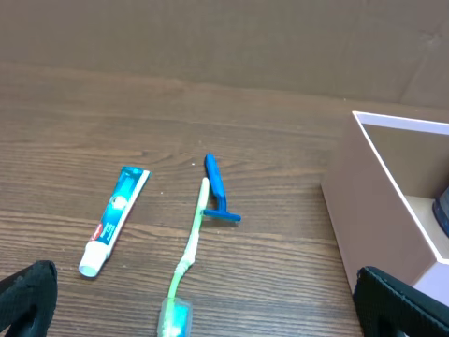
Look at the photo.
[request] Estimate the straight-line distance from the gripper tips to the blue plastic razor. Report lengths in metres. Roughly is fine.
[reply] 0.22
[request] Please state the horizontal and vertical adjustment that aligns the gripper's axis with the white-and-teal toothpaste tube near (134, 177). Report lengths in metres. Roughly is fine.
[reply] 0.08 left, then 0.09 down
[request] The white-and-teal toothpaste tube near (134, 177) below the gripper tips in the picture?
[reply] no
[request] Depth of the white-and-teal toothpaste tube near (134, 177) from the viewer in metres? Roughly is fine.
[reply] 0.34
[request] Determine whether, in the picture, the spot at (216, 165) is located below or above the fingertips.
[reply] above
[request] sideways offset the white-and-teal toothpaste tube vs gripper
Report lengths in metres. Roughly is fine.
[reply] 0.08 left
